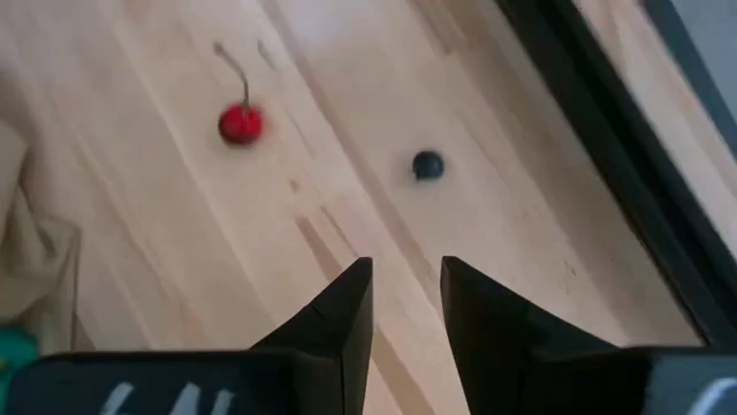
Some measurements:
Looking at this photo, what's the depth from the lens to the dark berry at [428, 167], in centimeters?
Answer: 17.2 centimeters.
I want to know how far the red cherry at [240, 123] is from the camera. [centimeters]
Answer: 19.1 centimeters.
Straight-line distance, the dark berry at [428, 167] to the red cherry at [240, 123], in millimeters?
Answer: 99 millimeters.
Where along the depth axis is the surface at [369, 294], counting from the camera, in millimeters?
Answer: 87 millimeters.
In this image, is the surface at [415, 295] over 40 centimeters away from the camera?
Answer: No.
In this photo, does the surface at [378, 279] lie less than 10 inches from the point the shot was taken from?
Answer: Yes.
